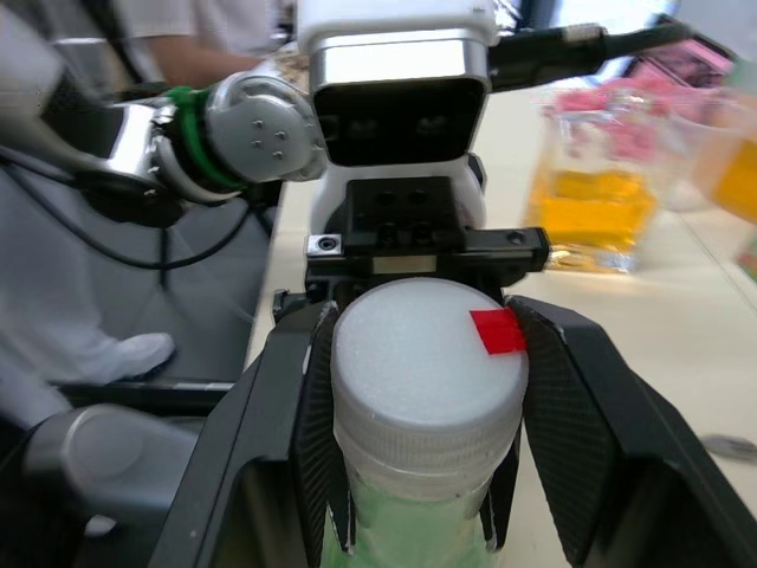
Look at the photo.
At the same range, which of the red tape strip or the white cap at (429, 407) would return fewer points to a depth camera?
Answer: the red tape strip
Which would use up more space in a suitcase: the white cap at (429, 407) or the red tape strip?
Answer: the white cap
